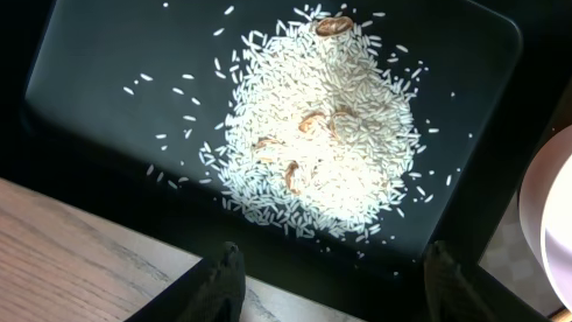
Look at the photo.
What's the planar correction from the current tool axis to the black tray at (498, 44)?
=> It's 95 millimeters right and 20 millimeters up in the gripper's frame.
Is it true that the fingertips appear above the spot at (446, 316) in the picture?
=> Yes.
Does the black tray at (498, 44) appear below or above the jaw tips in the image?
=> The black tray at (498, 44) appears above the jaw tips in the image.
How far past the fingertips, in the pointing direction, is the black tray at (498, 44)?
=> 143 millimeters from the fingertips.
